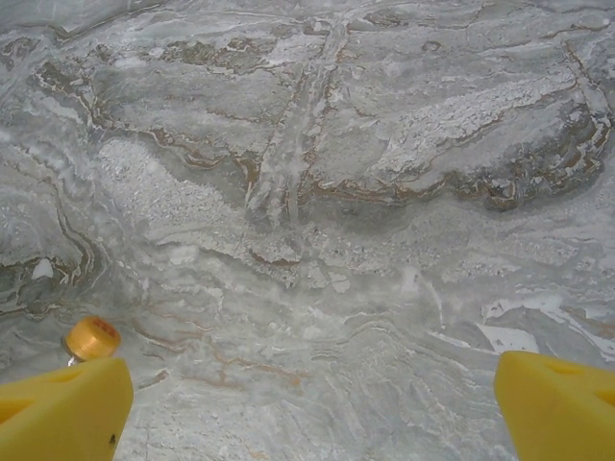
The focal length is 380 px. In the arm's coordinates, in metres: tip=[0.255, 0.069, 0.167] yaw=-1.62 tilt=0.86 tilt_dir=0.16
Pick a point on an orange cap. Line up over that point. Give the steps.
Orange cap: pixel (92, 339)
Spot straight below the gripper: (371, 379)
Error right in the image ≈ -0.165 m
Error up in the image ≈ 0.025 m
Image right, in the arm's axes = (cos(yaw), sin(yaw)) = (cos(-1.62), sin(-1.62)) = (-0.049, -0.999)
Image up, in the arm's axes = (-sin(yaw), cos(yaw)) = (0.999, -0.049)
Move = error right · image right + error up · image up = -0.165 · (-0.049, -0.999) + 0.025 · (0.999, -0.049) = (0.033, 0.164) m
Target = tip + move = (0.255, 0.069) + (0.033, 0.164) = (0.288, 0.233) m
Length of the move = √(0.033² + 0.164²) = 0.167 m
Lined up already (within 0.02 m)? 0.167 ≥ 0.02, so no
